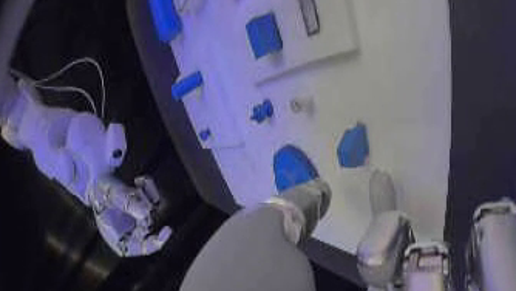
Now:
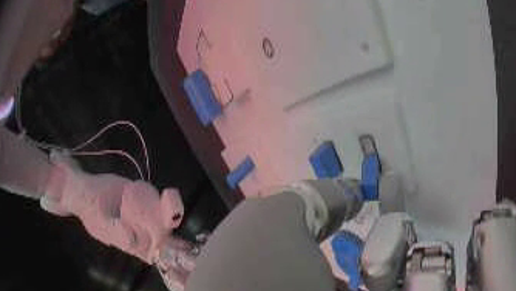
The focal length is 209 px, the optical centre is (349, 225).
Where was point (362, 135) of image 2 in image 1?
out of view
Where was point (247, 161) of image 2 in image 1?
[197, 76]
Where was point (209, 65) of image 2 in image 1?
out of view
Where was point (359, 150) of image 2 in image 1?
[297, 12]
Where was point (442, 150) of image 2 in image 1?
out of view
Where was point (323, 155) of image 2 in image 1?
[260, 20]
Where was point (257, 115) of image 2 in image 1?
[210, 17]
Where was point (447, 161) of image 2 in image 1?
[387, 3]
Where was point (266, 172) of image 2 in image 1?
[213, 87]
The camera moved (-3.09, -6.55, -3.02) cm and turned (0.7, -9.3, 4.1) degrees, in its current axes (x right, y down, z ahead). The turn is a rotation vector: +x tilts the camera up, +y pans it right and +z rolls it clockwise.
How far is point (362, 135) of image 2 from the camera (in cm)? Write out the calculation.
Same point in image 1: out of view, so can't triangulate
Depth ≈ 13.2 cm
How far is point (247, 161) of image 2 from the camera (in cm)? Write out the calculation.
Same point in image 1: (197, 76)
Lens distortion: too large to triangulate
Depth ≈ 24.8 cm
